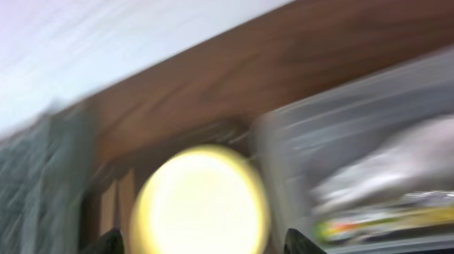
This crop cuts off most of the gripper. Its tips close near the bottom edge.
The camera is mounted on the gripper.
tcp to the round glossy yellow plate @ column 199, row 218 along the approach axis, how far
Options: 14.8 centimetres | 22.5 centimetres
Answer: 22.5 centimetres
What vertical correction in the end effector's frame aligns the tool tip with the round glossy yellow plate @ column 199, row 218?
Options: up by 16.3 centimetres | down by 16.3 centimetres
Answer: down by 16.3 centimetres
